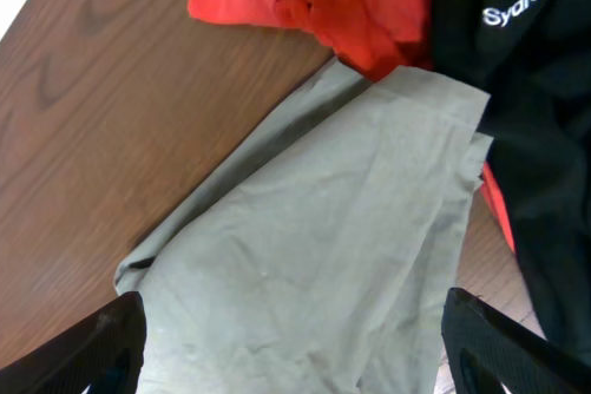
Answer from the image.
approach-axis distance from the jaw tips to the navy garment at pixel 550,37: 137 mm.
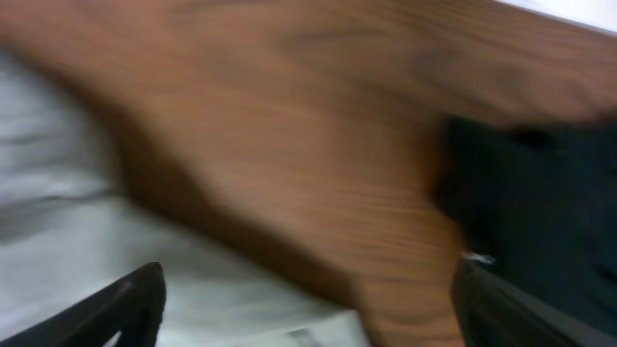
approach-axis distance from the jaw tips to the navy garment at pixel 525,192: 205 mm.
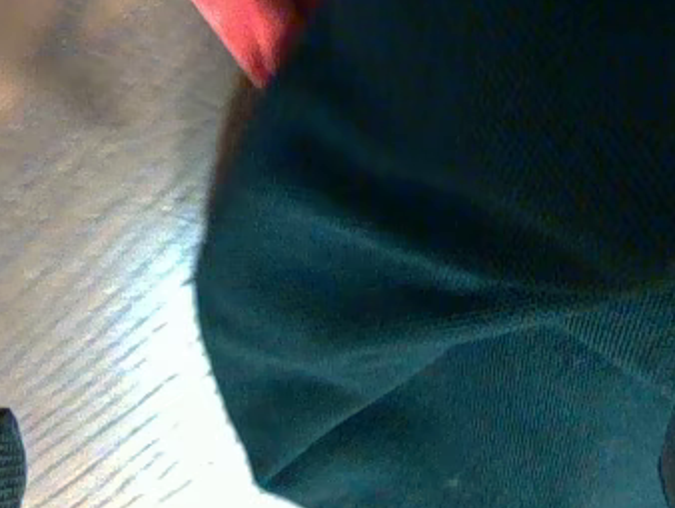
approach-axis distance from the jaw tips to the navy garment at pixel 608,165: 38 mm.
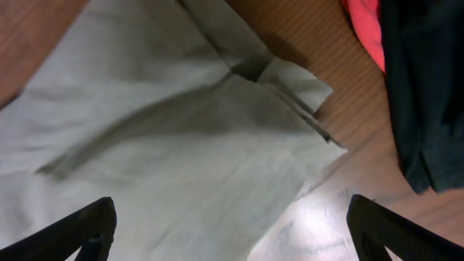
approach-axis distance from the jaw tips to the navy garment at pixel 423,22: 94 mm.
